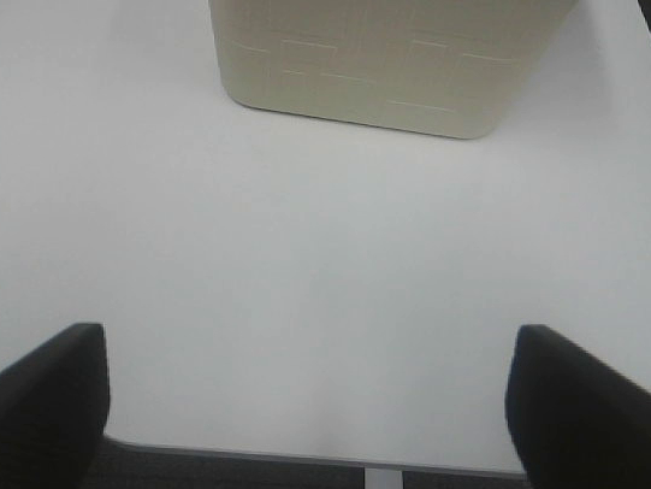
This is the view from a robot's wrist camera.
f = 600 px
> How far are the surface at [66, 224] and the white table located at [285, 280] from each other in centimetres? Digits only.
14.8
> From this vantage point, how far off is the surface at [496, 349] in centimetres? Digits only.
38.1
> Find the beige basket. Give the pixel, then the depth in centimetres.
[394, 27], 36.1 centimeters
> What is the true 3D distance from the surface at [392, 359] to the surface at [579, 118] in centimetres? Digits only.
26.3
